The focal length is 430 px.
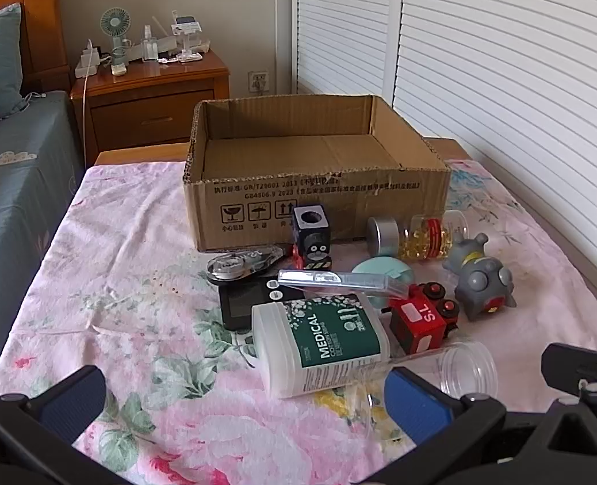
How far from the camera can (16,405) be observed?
0.254ft

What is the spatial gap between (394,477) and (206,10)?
166.8 cm

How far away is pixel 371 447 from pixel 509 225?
0.321 m

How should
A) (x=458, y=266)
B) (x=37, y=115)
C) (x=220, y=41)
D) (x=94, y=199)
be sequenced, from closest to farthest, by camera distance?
(x=458, y=266) → (x=94, y=199) → (x=37, y=115) → (x=220, y=41)

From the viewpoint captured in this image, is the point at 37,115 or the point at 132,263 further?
the point at 37,115

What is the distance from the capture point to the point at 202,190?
1.188 feet

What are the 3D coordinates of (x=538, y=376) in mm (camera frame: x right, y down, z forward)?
(198, 103, 296)

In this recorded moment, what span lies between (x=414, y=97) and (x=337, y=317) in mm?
734

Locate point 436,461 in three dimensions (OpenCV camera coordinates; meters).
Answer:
(0.027, 0.039, 0.069)

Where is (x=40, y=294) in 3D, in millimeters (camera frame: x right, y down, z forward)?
(-240, 47, 347)

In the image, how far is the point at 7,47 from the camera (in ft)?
3.172

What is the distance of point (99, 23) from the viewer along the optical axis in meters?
1.269

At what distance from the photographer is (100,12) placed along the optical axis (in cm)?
125.4

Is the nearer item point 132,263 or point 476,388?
point 476,388

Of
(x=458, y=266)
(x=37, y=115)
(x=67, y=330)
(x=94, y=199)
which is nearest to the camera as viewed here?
(x=67, y=330)

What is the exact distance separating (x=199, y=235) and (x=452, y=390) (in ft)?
0.843

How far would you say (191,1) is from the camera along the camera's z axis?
1.372 meters

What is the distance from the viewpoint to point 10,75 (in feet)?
3.211

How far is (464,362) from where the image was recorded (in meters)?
0.308

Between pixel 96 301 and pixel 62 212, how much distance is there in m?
0.697

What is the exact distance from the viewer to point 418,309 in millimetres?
316

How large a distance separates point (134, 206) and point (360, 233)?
0.257 metres

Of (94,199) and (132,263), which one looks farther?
(94,199)
